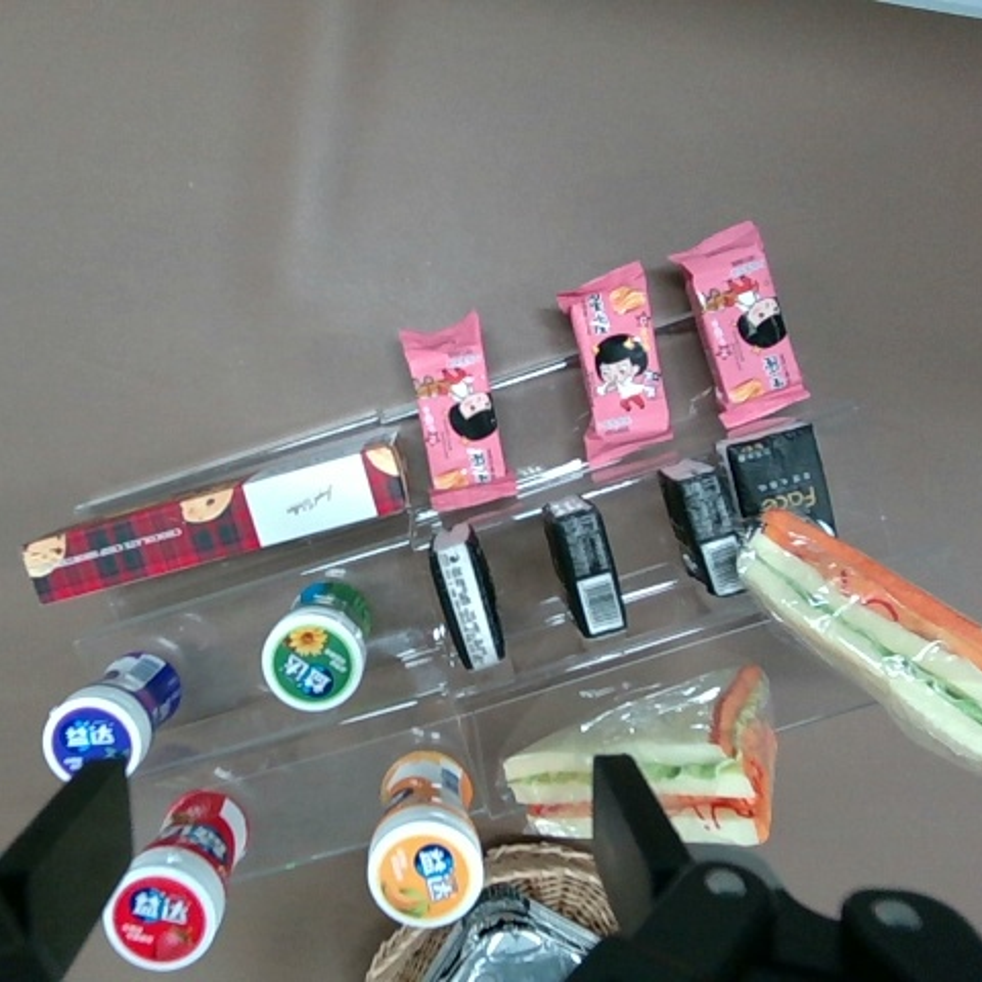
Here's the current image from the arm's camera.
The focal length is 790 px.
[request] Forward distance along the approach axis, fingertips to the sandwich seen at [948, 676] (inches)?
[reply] 7.5 in
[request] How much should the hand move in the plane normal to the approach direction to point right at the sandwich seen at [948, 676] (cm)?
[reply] right: 24.5 cm, then down: 5.4 cm
